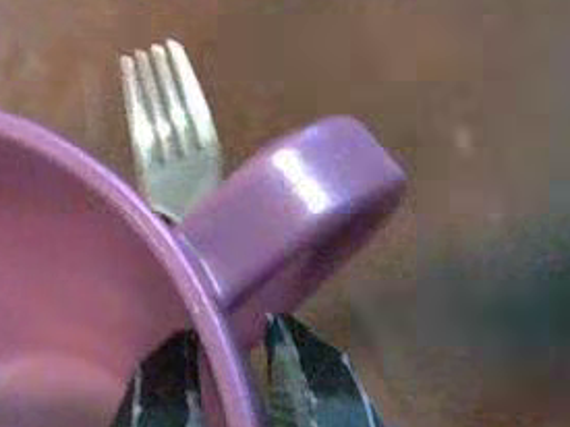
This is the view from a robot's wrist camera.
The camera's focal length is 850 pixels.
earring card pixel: can't see any earring card
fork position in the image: (168, 133)
